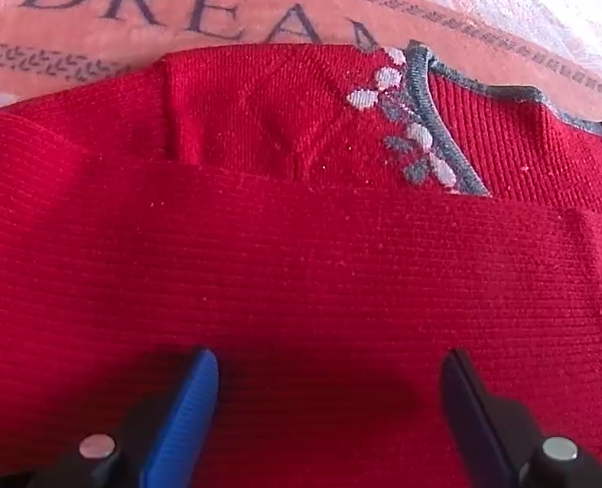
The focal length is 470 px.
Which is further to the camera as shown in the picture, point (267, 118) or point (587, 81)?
point (587, 81)

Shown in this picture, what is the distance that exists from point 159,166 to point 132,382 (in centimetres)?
6.9

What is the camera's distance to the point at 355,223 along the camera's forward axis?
0.149 m

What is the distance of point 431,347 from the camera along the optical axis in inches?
5.15

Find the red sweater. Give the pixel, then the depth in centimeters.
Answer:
(312, 278), 13.5 centimeters

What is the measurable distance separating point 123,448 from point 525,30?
0.342 meters

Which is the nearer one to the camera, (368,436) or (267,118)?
(368,436)

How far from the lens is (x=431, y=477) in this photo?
11.3 cm

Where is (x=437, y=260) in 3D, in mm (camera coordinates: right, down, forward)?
(44, 5, 147)

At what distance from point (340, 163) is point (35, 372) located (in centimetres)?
12.2

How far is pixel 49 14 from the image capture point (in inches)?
6.73

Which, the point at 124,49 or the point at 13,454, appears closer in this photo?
the point at 13,454

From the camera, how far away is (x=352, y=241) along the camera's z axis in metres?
0.144

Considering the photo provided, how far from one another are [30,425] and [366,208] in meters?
0.120

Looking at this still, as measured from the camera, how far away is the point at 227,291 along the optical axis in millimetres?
128

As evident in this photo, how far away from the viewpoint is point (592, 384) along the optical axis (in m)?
0.133

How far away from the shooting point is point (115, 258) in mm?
126

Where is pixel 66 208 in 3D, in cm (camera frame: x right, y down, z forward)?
(-7.1, -1.1, 12.9)
